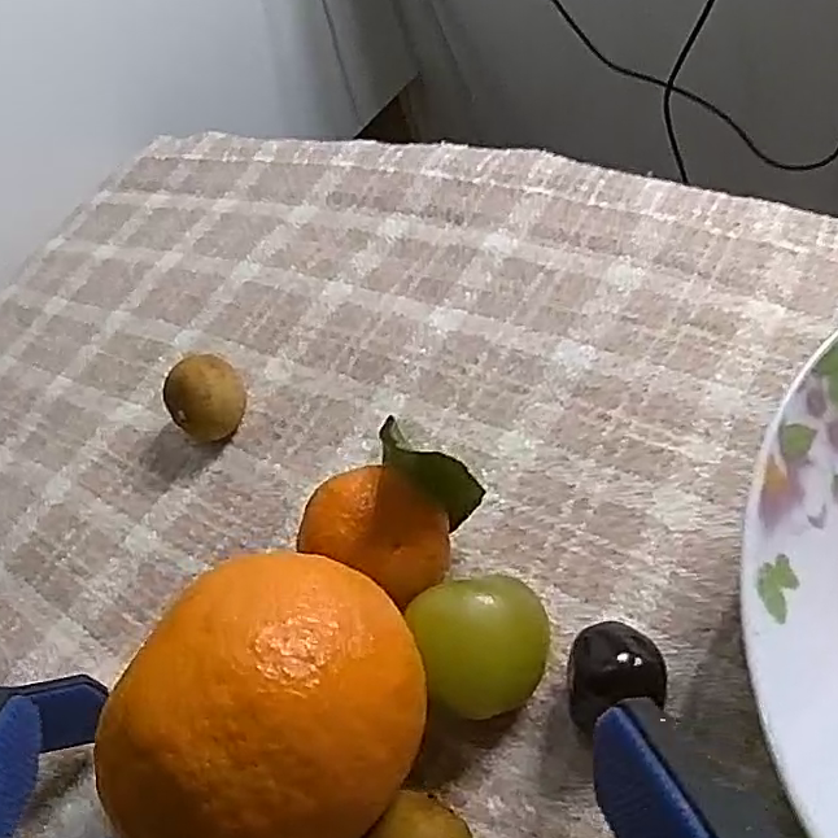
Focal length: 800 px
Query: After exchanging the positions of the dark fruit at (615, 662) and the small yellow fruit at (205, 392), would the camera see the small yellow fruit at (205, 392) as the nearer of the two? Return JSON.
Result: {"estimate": "yes"}
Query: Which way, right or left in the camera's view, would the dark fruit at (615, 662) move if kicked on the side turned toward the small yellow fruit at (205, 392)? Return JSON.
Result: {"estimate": "right"}
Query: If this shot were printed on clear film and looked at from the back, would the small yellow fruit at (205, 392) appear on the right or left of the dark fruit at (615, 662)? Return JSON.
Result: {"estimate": "right"}
